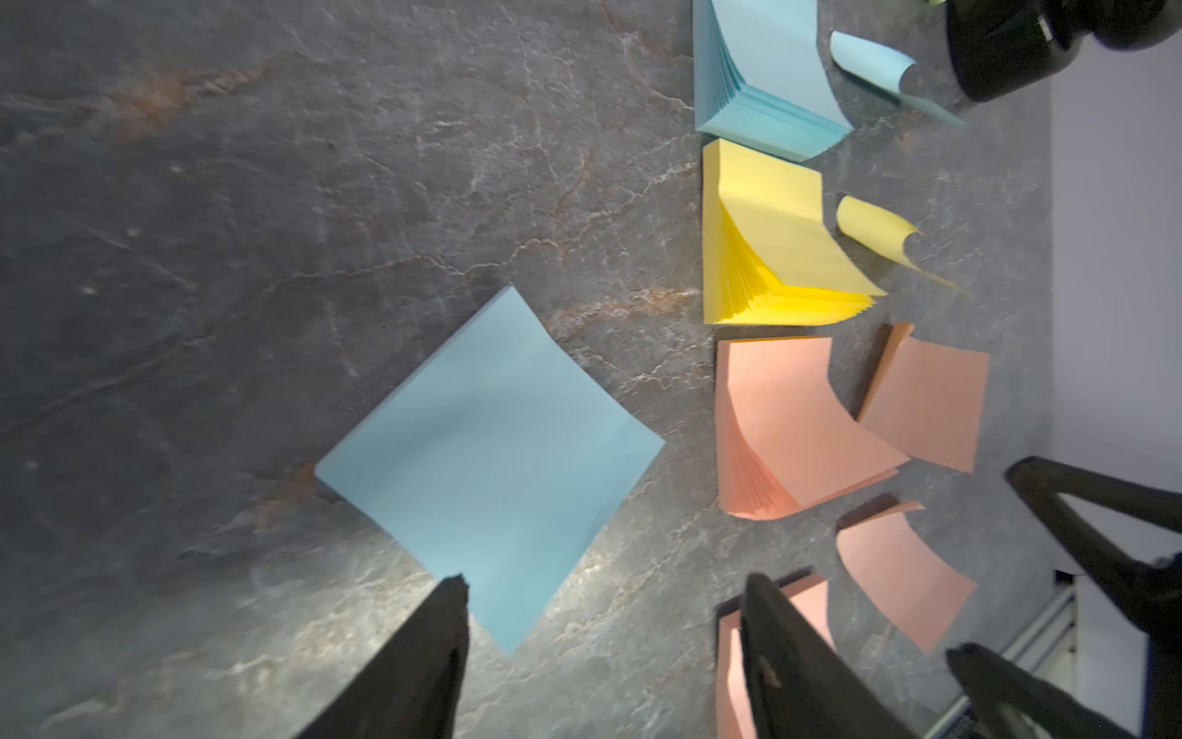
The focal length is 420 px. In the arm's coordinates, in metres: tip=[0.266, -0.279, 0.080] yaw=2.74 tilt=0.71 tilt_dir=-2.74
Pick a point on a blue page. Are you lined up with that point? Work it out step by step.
Blue page: pixel (494, 463)
Where the gripper would land if lowered vertically: (522, 533)
Gap right in the picture ≈ -0.008 m
Gap up in the picture ≈ 0.022 m
Picture right, in the arm's axes = (cos(yaw), sin(yaw)) = (cos(2.74), sin(2.74)) = (-0.920, 0.391)
Picture up, in the arm's axes = (-sin(yaw), cos(yaw)) = (-0.391, -0.920)
Move = gap right * picture right + gap up * picture up = -0.008 * (-0.920, 0.391) + 0.022 * (-0.391, -0.920) = (-0.001, -0.023) m
Goal = tip + move = (0.266, -0.279) + (-0.001, -0.023) = (0.265, -0.302) m
Distance to move = sqrt((-0.001)^2 + (-0.023)^2) = 0.023 m
Lined up (within 0.02 m)? 0.023 >= 0.02, so no
